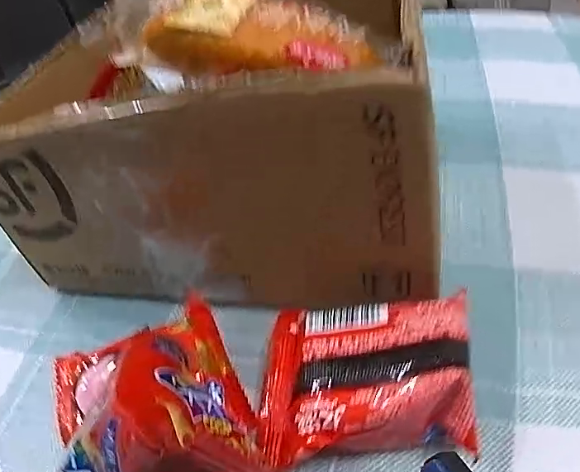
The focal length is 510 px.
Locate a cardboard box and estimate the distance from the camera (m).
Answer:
(236,174), 0.158 m

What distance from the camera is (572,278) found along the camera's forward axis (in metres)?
0.192

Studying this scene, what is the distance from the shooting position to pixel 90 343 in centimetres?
21.0

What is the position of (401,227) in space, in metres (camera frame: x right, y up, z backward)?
(0.036, 0.003, -0.161)

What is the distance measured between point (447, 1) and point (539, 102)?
1.477 metres

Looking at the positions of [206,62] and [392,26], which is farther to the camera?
[392,26]

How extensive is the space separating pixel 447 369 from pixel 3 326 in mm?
216

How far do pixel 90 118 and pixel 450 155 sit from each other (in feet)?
0.630

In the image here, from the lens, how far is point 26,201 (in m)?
0.193

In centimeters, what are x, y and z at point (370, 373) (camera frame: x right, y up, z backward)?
(2.5, -4.1, -14.9)

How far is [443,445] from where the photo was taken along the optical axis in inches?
6.01

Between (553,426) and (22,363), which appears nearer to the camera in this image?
(553,426)

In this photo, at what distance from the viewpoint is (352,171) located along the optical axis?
0.149 meters

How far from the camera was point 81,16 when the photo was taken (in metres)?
1.799

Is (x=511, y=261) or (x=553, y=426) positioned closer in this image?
(x=553, y=426)

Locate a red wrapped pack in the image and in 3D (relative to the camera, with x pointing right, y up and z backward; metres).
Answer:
(368,381), at (0.025, -0.043, -0.147)

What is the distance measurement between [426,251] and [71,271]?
0.523 feet

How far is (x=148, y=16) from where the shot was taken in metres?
0.171

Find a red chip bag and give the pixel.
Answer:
(178, 455)

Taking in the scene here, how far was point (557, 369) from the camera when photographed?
16.3 centimetres
